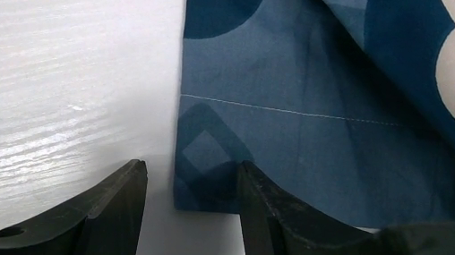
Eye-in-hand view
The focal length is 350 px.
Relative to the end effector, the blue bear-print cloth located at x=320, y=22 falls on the right.
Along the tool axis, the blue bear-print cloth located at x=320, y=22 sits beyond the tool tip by 5.6 centimetres.
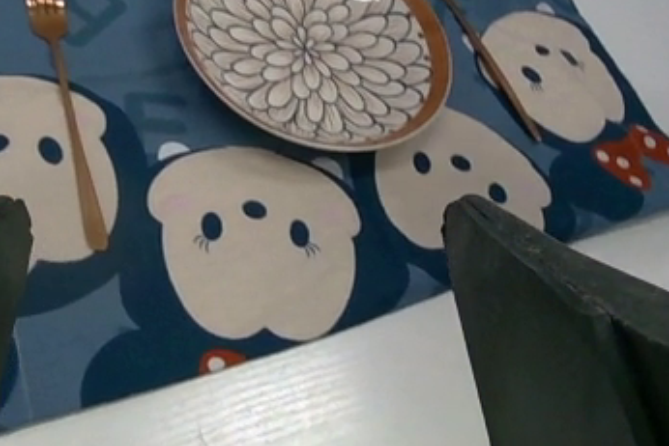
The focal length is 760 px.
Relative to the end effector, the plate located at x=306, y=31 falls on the right.
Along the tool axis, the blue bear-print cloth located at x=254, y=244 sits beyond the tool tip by 15.3 centimetres.
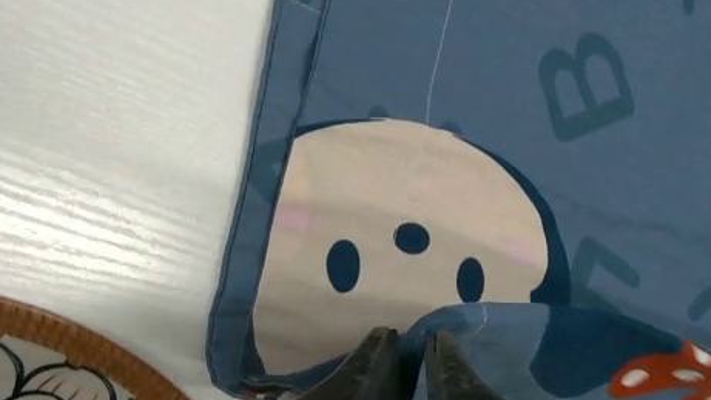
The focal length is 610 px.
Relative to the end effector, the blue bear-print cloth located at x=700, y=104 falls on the right.
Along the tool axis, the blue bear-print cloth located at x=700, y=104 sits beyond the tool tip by 20.3 centimetres.
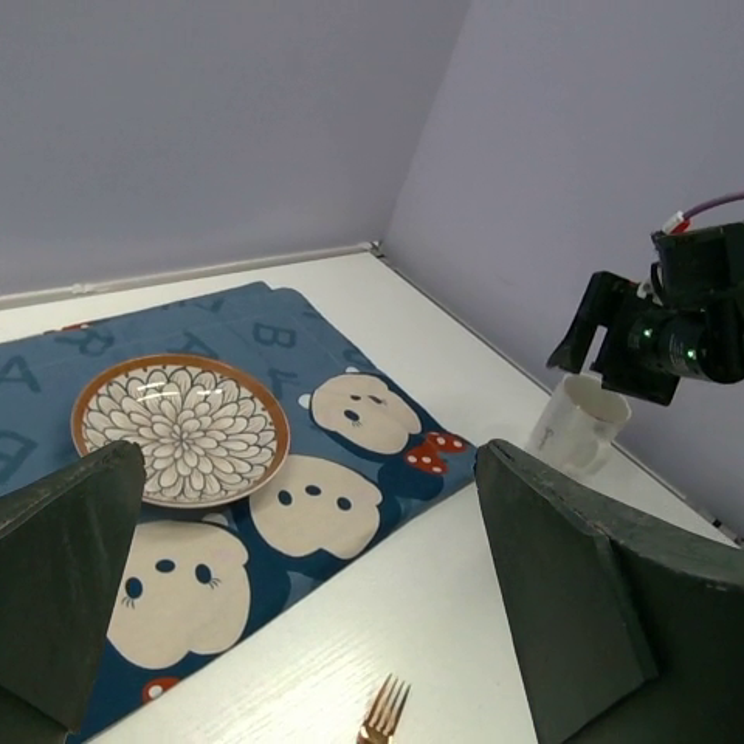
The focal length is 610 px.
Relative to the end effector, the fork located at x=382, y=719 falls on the right.
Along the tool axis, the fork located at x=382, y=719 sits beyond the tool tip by 0.5 centimetres.
